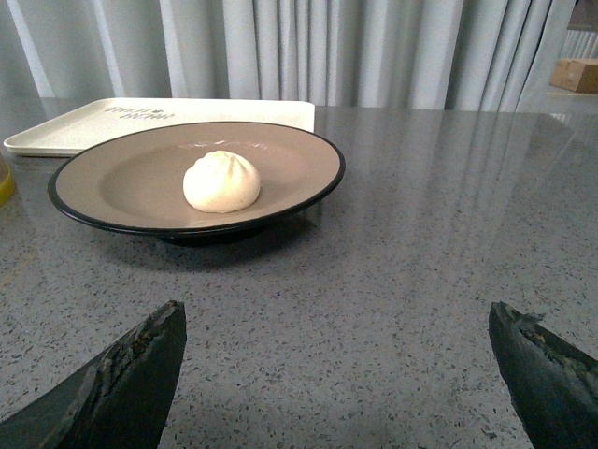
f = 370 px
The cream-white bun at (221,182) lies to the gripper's left.
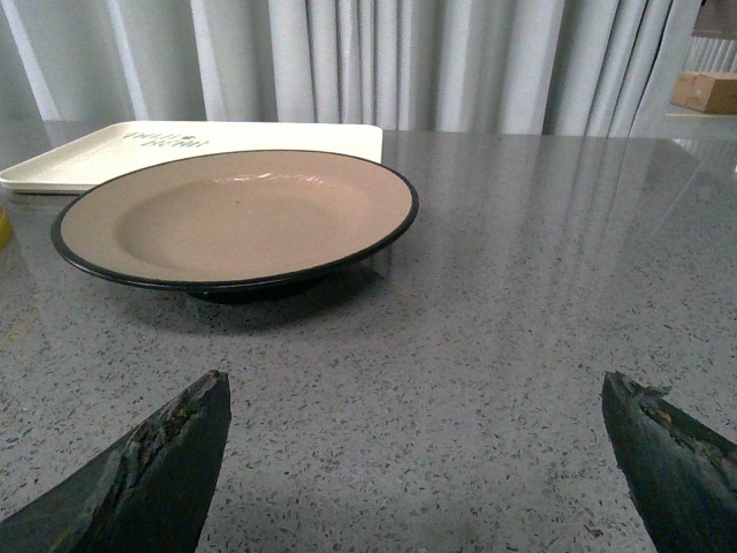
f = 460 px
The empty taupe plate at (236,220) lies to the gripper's left.
